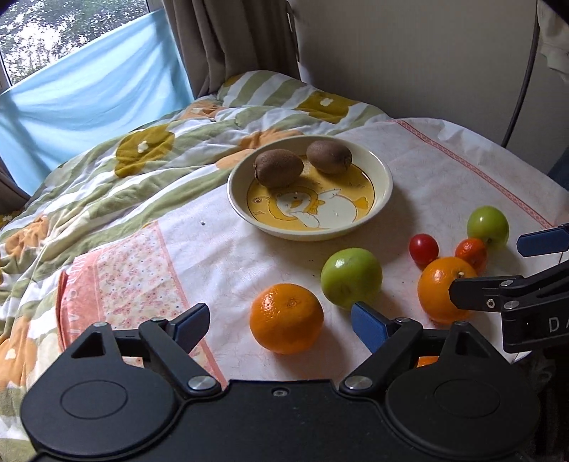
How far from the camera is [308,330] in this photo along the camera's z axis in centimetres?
19.1

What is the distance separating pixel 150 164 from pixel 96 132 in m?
0.741

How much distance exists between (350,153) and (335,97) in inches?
28.50

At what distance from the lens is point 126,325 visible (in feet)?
0.815

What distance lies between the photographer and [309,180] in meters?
0.347

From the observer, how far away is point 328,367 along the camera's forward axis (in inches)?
8.00

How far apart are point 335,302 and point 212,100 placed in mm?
1207

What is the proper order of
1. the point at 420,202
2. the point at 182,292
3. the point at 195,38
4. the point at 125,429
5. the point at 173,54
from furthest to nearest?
1. the point at 173,54
2. the point at 195,38
3. the point at 420,202
4. the point at 182,292
5. the point at 125,429

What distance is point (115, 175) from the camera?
30.93 inches

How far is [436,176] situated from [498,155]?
13.2cm

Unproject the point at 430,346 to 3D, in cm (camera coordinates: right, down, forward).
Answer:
(5.8, 3.9, 8.6)

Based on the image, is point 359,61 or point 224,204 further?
point 359,61

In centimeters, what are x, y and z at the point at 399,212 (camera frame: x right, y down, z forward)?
(14.7, -4.3, 30.1)

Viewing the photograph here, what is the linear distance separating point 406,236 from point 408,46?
904mm

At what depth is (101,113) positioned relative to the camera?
1053 millimetres

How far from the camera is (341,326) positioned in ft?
0.739

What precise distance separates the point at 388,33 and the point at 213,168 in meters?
0.860

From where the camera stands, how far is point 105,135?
1.130 metres

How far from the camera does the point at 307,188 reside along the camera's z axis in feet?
1.106

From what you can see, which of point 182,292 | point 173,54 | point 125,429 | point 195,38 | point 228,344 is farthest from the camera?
point 173,54

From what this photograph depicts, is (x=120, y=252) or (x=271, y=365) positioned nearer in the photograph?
(x=271, y=365)

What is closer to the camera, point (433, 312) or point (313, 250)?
point (433, 312)

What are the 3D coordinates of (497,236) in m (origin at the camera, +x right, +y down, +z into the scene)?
(0.234, -0.011, 0.215)
